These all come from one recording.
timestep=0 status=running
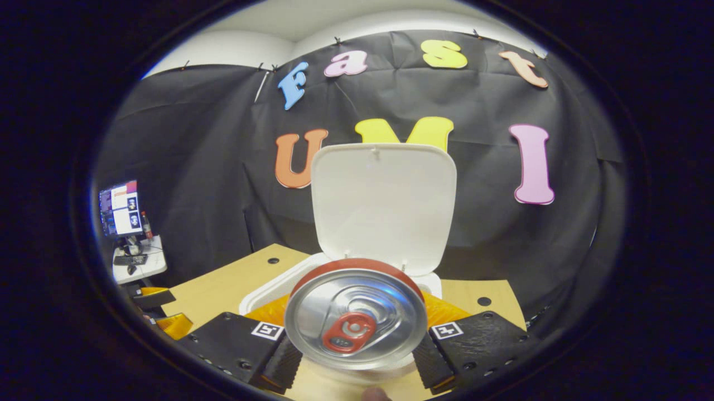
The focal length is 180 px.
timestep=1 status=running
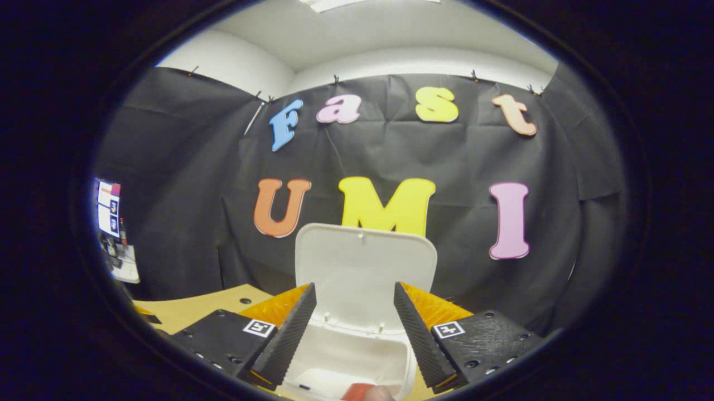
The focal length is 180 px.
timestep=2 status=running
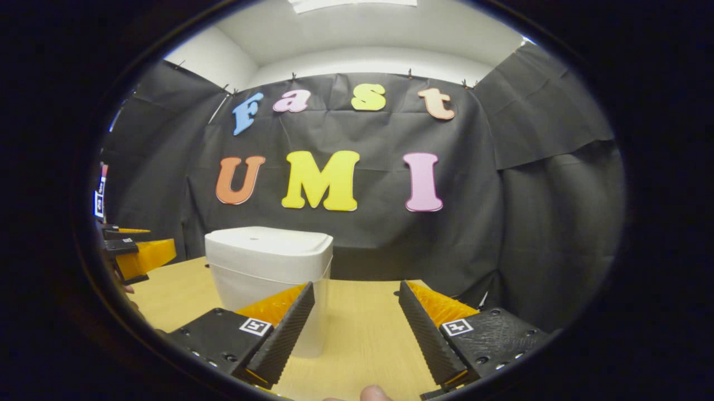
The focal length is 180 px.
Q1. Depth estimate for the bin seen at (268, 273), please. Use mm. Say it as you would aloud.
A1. one hundred ninety-four millimetres

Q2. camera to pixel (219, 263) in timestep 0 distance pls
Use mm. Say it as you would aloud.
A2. seven hundred eighty-two millimetres

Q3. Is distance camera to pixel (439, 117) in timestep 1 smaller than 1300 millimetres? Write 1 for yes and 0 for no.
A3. 1

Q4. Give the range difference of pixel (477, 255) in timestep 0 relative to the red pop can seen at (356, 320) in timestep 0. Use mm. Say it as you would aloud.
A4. four hundred twelve millimetres

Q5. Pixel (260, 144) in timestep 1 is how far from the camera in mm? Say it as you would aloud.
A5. eight hundred sixty-three millimetres

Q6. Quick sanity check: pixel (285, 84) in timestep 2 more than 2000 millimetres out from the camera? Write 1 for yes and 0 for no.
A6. 0

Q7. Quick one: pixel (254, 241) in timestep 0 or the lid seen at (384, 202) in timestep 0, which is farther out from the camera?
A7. pixel (254, 241) in timestep 0

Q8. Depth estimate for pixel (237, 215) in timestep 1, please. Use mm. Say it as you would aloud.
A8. seven hundred sixty-eight millimetres

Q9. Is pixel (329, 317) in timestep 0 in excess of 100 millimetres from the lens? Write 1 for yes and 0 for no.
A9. 0

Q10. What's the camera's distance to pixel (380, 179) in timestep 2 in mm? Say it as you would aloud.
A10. seven hundred sixty-two millimetres

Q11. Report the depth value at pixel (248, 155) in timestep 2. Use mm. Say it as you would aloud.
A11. seven hundred eighty-two millimetres

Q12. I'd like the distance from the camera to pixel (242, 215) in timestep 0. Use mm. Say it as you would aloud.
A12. eight hundred eighty-six millimetres

